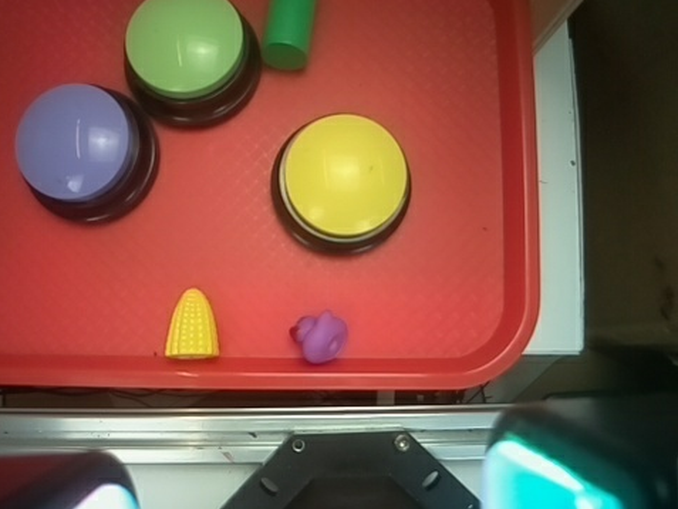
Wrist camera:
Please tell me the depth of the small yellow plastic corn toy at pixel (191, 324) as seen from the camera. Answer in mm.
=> 274 mm
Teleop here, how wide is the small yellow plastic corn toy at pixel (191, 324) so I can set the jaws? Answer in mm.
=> 27 mm
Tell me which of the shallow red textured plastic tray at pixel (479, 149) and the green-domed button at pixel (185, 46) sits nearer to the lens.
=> the green-domed button
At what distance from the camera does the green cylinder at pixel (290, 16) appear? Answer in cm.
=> 28.0 cm
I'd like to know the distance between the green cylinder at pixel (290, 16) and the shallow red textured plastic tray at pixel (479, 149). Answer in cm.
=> 14.7 cm
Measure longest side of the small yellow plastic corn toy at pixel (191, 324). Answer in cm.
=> 4.3 cm
